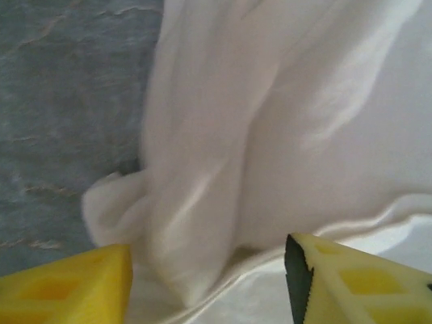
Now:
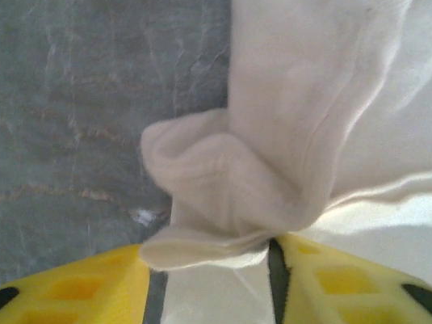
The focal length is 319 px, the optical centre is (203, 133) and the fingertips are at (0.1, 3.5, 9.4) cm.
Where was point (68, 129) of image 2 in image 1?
[12, 185]
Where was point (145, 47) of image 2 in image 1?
[82, 104]
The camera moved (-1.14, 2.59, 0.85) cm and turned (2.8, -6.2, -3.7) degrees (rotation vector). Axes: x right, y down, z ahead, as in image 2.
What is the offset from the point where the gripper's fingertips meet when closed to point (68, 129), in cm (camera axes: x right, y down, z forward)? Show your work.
In image 1: (12, 185)
Lens distortion: small
With the camera's turn undone = (12, 185) rotated by (-2.8, 6.2, 3.7) degrees = (52, 187)
Shift in y = 187 − 129 = 58 px
Pixels from centre = 187 − 133 = 54 px
Depth = (focal length × move down − pixels from centre × move ahead) / shift = (319 × 2.59 − 54 × 0.85) / 58 = (826.21 − 45.9) / 58 = 780.31 / 58 = 13.5 cm
Right of the camera = (x − centre x) × depth / focal length = (68 − 203) × 13.5 / 319 = -5.7 cm
Down from the camera = (y − centre y) × depth / focal length = (129 − 133) × 13.5 / 319 = -0.2 cm
Offset = (right, down, depth) − fingertips = (-5.7, -0.2, 13.5) − (0.1, 3.5, 9.4) = (-5.8, -3.7, 4.1) cm
Between the fingers? no
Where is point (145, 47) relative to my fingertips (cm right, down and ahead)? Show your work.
In image 1: (82, 104)
Lens distortion: small
With the camera's turn undone = (82, 104) rotated by (-2.8, 6.2, 3.7) degrees = (122, 114)
Shift in y = 114 − 47 = 67 px
Pixels from centre = 114 − 133 = -19 px
Depth = (focal length × move down − pixels from centre × move ahead) / shift = (319 × 2.59 − (-19) × 0.85) / 67 = (826.21 − (-16.15)) / 67 = 842.36 / 67 = 12.6 cm
Right of the camera = (x − centre x) × depth / focal length = (145 − 203) × 12.6 / 319 = -2.3 cm
Down from the camera = (y − centre y) × depth / focal length = (47 − 133) × 12.6 / 319 = -3.4 cm
Offset = (right, down, depth) − fingertips = (-2.3, -3.4, 12.6) − (0.1, 3.5, 9.4) = (-2.4, -6.9, 3.2) cm
Between the fingers? no
